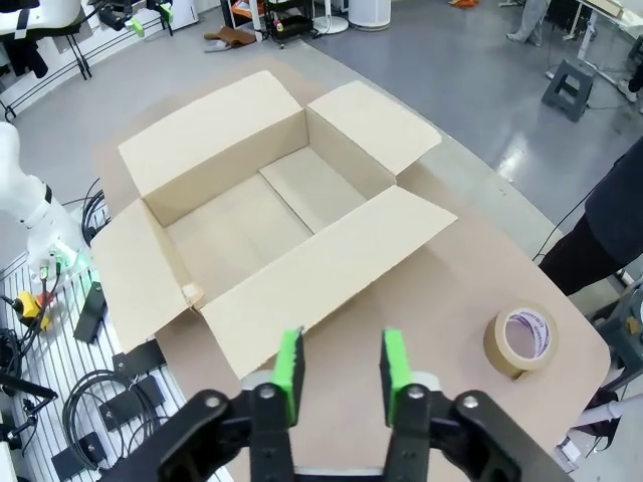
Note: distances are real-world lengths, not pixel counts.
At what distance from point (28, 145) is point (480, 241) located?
3457 millimetres

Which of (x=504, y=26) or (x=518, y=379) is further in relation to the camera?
(x=504, y=26)

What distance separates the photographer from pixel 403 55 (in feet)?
8.35

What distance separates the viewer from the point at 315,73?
94.88 inches

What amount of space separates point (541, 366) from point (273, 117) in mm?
614

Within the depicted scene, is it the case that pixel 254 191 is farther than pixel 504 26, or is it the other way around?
pixel 504 26

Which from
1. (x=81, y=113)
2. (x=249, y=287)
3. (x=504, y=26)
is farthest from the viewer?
(x=504, y=26)

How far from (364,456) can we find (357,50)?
9.484 feet

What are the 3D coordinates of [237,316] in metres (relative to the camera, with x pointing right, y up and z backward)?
(-0.106, -0.084, -0.438)

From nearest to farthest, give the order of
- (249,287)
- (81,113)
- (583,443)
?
(249,287), (583,443), (81,113)

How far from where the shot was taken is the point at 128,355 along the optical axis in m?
0.65

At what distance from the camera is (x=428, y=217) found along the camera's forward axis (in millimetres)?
466

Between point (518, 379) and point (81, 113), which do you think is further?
point (81, 113)

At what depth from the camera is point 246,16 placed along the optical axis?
270.2 cm

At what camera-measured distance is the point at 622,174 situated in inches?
25.68

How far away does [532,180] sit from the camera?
180.7 centimetres

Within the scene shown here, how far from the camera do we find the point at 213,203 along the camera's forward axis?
66.7cm

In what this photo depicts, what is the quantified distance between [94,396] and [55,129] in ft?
9.48

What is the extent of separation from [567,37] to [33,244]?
494.1 centimetres

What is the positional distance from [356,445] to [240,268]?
1.095 ft

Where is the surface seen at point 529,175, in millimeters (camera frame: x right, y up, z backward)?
(1219, 439, -1830)

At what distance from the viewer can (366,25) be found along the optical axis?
2754mm

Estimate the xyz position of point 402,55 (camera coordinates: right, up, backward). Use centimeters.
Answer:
(64.6, 156.3, -254.6)
